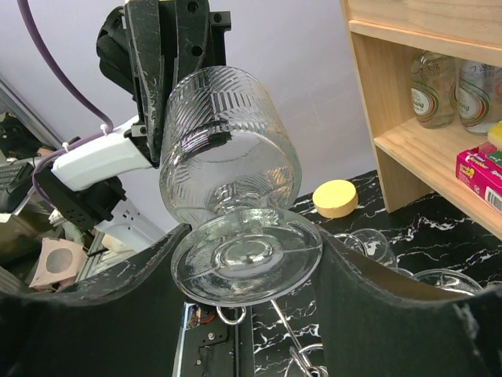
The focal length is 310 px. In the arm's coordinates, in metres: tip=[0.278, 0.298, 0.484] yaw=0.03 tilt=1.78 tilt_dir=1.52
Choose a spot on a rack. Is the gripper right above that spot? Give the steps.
Rack: pixel (389, 31)
Where the gripper would land: (250, 231)
Gap right in the picture ≈ 0.168 m
Gap up in the picture ≈ 0.306 m
Picture right, in the arm's axes = (cos(yaw), sin(yaw)) = (cos(0.03), sin(0.03)) = (1.000, 0.030)
Picture up, in the arm's axes = (-sin(yaw), cos(yaw)) = (-0.030, 1.000)
Move = gap right × picture right + gap up × picture up = 0.168 × (1.000, 0.030) + 0.306 × (-0.030, 1.000) = (0.159, 0.311) m
New position = tip + move = (0.278, 0.298) + (0.159, 0.311) = (0.437, 0.609) m
Length of the move = √(0.159² + 0.311²) = 0.349 m
Lined up (within 0.02 m)? 0.349 ≥ 0.02, so no
